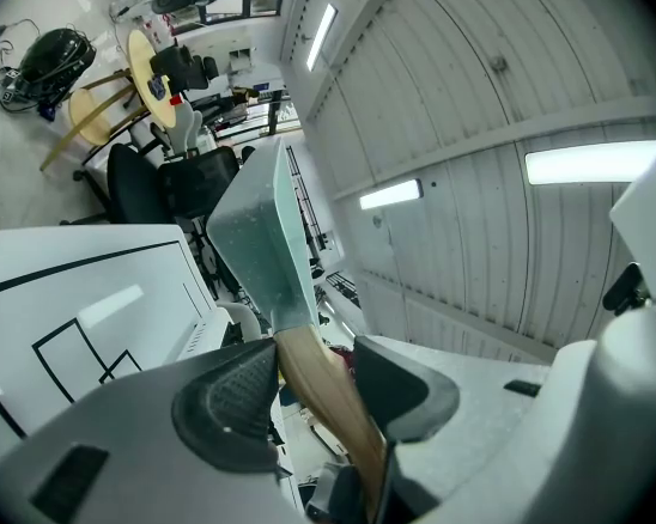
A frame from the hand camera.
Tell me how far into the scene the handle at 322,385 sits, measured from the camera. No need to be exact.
8 cm

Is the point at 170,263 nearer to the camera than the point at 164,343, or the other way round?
the point at 164,343

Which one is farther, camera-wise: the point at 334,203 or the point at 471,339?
the point at 334,203

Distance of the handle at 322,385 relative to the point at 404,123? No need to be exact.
242 cm

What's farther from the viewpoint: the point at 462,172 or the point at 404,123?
the point at 404,123

